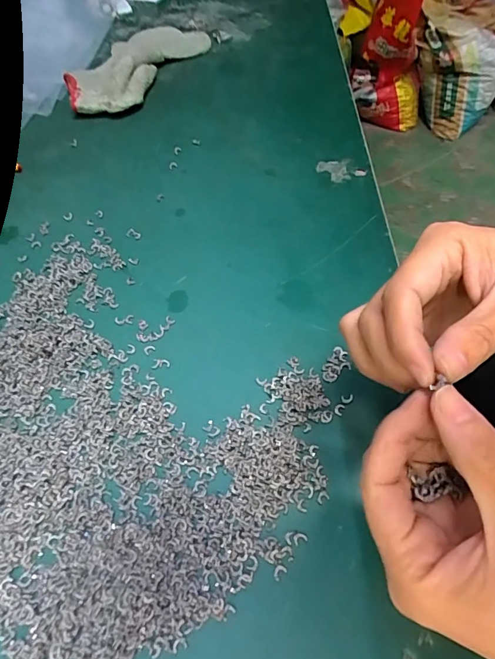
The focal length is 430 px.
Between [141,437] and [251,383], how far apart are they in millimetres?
81

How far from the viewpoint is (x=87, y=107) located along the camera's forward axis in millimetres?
462

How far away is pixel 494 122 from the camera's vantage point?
5.658 ft

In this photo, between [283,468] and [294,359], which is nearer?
[283,468]

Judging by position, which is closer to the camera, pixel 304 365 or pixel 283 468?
pixel 283 468

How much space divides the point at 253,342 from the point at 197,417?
69mm

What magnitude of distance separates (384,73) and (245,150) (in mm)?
1478

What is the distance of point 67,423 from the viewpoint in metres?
0.283

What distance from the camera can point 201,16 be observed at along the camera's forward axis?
587 mm

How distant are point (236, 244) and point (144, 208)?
0.096 m

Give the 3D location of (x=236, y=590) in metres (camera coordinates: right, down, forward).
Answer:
(-0.006, 0.141, 0.232)

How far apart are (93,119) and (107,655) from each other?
0.477m

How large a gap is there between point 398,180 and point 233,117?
1199 mm

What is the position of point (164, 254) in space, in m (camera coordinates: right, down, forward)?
(-0.070, -0.064, 0.363)

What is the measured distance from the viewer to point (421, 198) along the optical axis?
4.934ft

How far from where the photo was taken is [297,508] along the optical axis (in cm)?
25.4

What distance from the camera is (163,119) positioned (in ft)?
1.553

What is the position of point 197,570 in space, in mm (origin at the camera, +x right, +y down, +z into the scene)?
(-27, 132, 236)

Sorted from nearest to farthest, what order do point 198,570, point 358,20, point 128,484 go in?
1. point 198,570
2. point 128,484
3. point 358,20

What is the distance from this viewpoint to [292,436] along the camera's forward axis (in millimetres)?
275

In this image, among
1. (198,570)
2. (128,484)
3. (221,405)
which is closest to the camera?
(198,570)

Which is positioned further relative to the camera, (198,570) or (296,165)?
(296,165)

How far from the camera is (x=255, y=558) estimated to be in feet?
0.789
